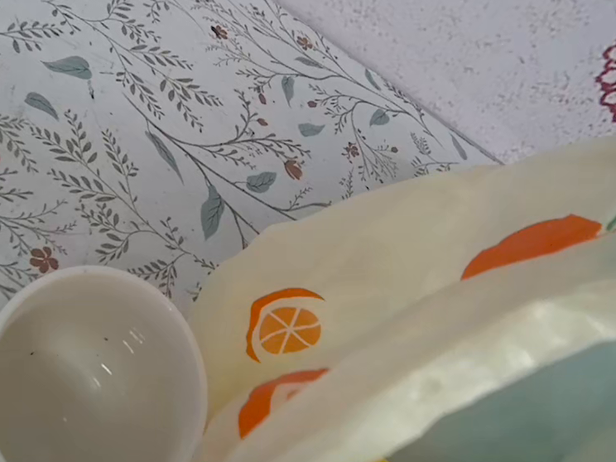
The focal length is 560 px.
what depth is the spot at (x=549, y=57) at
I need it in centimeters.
56.0
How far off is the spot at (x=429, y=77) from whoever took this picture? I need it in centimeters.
58.4
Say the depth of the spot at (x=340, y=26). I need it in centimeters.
55.5
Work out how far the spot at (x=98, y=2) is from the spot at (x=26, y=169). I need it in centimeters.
15.2
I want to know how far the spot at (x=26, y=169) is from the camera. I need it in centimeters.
29.1
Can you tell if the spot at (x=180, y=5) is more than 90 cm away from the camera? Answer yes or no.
No
